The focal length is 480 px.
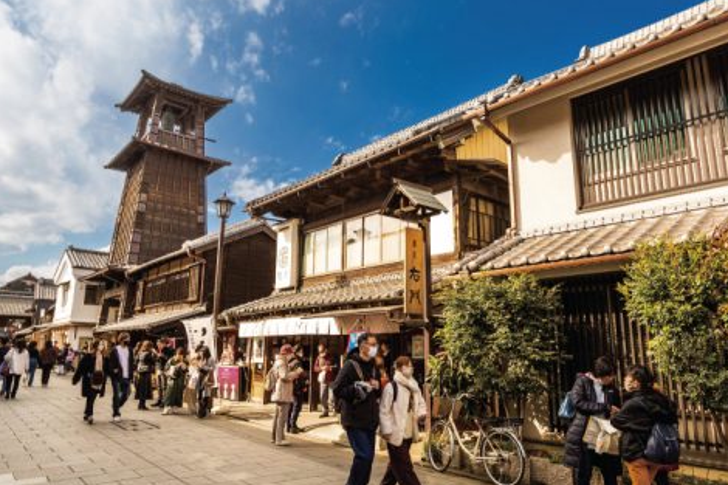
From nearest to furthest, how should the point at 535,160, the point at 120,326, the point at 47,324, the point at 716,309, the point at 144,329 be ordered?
the point at 716,309, the point at 535,160, the point at 144,329, the point at 120,326, the point at 47,324

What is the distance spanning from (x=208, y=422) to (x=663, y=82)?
1297 centimetres

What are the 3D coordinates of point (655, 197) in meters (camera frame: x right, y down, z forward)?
(5.09, -0.78, 8.41)

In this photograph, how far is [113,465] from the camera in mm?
7489

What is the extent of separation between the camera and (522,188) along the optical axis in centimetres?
1026

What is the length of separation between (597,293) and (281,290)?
1214 centimetres

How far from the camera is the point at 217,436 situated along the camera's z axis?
1055 centimetres

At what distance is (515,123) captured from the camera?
35.0 feet

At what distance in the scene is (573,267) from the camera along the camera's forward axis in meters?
7.62

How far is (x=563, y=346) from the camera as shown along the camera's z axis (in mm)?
8089

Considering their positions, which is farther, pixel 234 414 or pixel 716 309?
pixel 234 414

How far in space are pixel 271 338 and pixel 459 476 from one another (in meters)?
10.4

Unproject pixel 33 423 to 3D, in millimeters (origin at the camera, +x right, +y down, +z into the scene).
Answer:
(-7964, 4361, 11198)

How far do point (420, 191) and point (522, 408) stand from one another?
4.56 meters

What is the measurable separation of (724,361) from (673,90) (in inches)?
202

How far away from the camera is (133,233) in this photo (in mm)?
35254

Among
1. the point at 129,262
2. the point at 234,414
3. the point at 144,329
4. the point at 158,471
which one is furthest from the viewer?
the point at 129,262

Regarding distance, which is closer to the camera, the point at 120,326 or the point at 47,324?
the point at 120,326

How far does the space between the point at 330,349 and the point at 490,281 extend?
27.0 feet

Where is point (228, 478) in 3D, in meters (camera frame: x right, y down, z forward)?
(-2.05, 3.55, 7.05)

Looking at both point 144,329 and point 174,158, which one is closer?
point 144,329

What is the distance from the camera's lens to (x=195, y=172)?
40.2 m

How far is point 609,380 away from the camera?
5.80 meters
